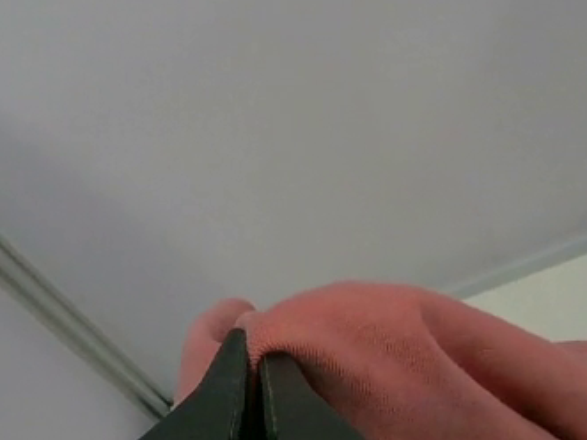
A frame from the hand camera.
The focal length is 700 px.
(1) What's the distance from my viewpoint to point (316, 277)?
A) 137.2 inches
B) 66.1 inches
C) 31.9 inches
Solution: C
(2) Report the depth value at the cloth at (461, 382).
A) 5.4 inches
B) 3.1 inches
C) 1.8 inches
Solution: A
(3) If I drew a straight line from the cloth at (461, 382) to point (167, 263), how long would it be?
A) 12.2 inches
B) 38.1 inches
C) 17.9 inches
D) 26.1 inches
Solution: D
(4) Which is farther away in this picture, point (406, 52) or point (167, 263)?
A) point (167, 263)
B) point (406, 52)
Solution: A
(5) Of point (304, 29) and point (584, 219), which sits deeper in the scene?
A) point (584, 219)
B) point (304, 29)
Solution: A
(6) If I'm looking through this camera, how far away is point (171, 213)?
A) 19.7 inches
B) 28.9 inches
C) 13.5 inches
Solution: B
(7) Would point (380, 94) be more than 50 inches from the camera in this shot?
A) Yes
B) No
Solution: B
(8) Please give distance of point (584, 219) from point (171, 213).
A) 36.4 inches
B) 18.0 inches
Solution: B
